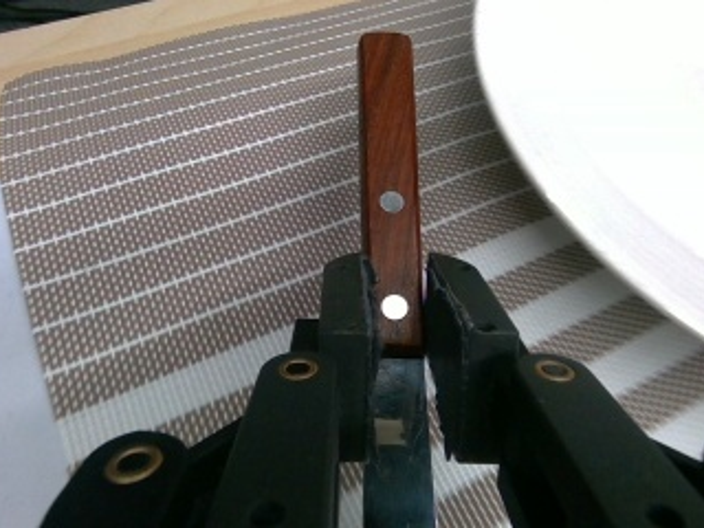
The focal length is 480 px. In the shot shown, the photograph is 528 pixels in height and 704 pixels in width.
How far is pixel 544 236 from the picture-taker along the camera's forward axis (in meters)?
0.153

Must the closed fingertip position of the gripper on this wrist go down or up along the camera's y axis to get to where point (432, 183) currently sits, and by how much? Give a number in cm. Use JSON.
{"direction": "up", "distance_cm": 3.4}

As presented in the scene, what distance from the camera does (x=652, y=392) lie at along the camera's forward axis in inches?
5.28

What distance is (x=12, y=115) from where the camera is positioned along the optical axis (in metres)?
0.168

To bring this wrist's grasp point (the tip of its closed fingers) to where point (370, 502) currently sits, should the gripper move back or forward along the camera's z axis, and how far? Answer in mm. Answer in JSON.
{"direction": "back", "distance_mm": 33}

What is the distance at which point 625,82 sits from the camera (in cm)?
17.9

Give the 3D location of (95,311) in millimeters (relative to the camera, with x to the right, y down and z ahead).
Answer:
(-70, 13, 130)

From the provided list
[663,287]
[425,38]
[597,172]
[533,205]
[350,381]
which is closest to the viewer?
[350,381]

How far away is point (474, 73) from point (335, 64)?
53mm

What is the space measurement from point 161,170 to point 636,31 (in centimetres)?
18.4

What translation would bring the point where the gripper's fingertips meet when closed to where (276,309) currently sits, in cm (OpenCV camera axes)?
(-3.2, 0.5, 2.2)

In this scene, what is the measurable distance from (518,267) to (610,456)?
0.323 feet

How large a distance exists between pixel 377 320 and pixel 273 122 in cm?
9.9

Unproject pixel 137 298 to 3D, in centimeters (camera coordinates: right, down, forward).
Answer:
(-6.0, 0.9, 13.3)

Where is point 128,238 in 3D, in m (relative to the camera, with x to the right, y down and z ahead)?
(-0.066, -0.007, 0.141)

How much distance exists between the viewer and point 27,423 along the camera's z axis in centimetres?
11.7

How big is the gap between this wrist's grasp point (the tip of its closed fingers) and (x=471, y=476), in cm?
5.1

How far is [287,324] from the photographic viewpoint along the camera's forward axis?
0.439 ft

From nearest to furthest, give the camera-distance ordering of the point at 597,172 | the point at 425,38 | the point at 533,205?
the point at 597,172 → the point at 533,205 → the point at 425,38

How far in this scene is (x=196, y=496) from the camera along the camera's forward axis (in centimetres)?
6.1

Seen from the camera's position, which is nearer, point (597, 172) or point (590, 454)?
point (590, 454)

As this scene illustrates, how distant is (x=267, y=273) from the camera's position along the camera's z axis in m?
0.140

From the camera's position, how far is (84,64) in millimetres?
193

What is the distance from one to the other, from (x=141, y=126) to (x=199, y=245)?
0.169ft

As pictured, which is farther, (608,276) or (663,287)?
(608,276)

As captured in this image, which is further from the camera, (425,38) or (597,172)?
(425,38)
